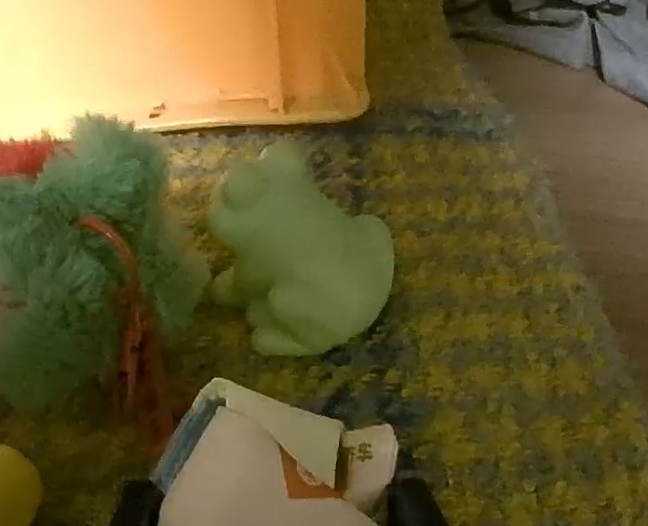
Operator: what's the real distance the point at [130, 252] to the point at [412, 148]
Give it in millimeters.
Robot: 152 mm
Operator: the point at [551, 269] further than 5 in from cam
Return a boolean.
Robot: True
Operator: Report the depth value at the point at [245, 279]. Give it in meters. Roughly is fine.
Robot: 0.17 m
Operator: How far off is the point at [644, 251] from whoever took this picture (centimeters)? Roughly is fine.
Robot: 21 cm
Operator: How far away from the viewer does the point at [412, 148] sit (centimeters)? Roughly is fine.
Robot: 25 cm
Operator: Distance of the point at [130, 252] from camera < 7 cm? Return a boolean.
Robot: False
